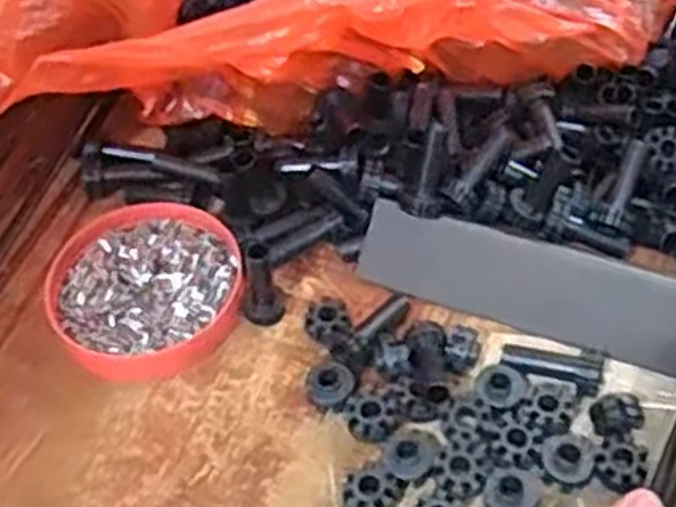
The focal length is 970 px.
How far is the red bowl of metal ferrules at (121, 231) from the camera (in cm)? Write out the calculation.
Opposite edges: (43, 289), (243, 289)
Actual size: about 8.6 cm
Size in pixels = 243 - 43 = 200 px
Depth = focal length * actual size / size in pixels = 970 * 8.6 / 200 = 41.7 cm
